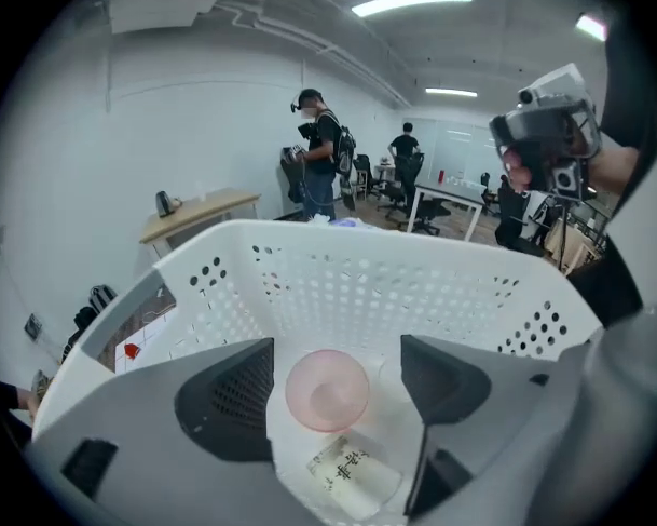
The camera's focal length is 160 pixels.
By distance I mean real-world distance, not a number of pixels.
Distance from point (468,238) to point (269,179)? 2.78 meters
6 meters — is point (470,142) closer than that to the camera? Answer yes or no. yes
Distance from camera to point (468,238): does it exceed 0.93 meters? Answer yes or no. yes
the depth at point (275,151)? 2.10 meters
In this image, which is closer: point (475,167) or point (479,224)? point (479,224)
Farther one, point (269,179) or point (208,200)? point (269,179)
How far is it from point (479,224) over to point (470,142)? 2.52 meters
